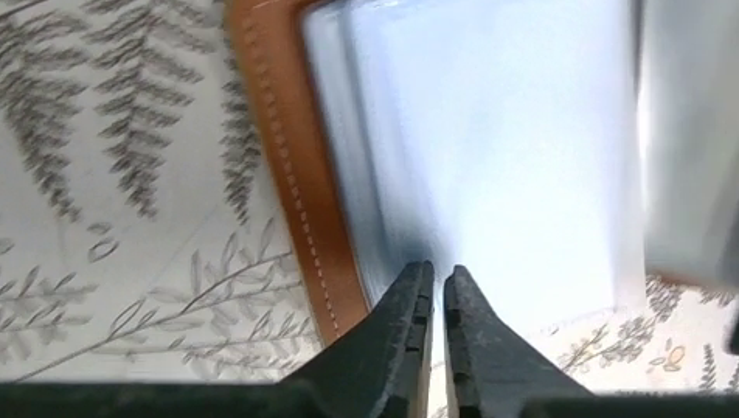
The picture puts the pale blue-grey panels @ x=480, y=126 at a depth of 136 mm.
From where the picture was taken, point x=190, y=263 is about 137 mm away.
The z-distance from the camera to point x=419, y=39 is 125 mm.
The estimated depth of point x=581, y=0 from the camera is 128 mm.
As far as I can tell, point x=317, y=0 is 122 mm from the camera.
Measured from the camera, point x=455, y=28 is 125 mm away.
The depth at point x=652, y=173 is 152 mm.
